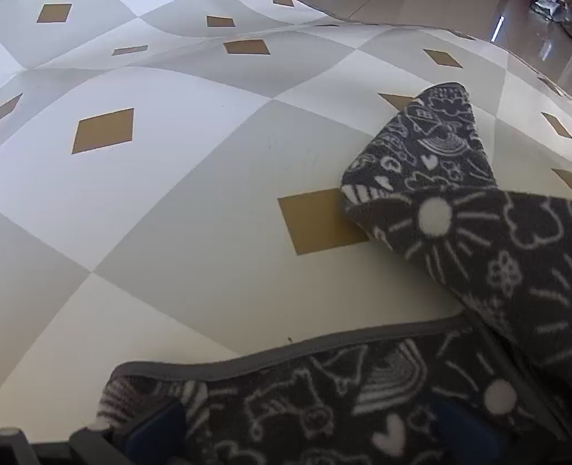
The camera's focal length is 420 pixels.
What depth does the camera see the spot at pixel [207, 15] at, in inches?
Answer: 23.9
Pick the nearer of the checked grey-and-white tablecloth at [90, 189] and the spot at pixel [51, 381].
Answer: spot at pixel [51, 381]
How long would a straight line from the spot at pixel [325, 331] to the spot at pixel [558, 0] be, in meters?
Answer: 3.675
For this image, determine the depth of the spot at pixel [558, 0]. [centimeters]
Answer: 244.1
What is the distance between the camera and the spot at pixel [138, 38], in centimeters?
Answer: 51.3
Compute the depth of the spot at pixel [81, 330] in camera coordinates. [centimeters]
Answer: 17.7
